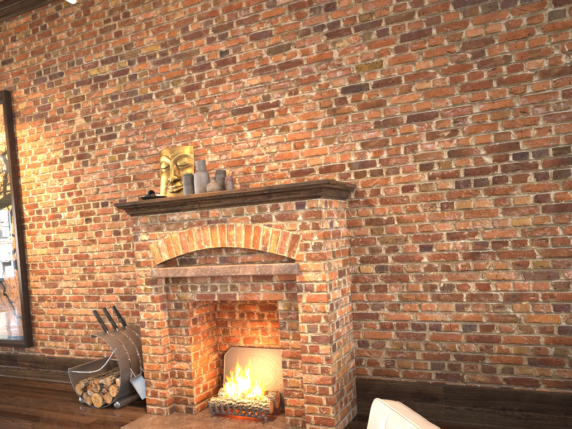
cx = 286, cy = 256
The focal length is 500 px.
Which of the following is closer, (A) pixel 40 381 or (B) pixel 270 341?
(B) pixel 270 341

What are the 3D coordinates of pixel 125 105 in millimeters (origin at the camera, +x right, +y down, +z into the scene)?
(-1627, -1536, 5020)

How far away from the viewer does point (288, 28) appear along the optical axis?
4.19m

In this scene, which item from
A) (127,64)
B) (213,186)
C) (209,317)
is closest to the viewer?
(213,186)

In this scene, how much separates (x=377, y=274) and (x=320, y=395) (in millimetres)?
1054

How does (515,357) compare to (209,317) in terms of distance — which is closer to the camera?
(515,357)

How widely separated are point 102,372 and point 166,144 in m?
2.46

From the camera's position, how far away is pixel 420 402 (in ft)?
12.8

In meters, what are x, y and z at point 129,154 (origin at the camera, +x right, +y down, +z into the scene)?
(-1.60, -1.04, 5.04)

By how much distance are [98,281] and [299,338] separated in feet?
8.67

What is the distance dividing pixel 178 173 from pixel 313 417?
2.54 m

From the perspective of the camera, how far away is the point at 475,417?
3.73 metres

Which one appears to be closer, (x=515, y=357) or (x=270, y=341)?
(x=515, y=357)

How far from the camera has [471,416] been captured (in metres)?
3.74

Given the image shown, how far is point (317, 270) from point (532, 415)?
1.86 metres

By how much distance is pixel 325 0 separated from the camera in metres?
4.03

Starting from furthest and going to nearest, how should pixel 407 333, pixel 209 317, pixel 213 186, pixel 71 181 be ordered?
pixel 71 181
pixel 209 317
pixel 213 186
pixel 407 333

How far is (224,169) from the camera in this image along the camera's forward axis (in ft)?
15.0

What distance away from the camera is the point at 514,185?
3.52m

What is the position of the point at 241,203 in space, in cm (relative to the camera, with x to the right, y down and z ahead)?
(-35, -42, 385)

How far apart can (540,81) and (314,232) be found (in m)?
1.86

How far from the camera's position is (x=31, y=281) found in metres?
5.83

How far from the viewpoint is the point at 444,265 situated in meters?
3.77
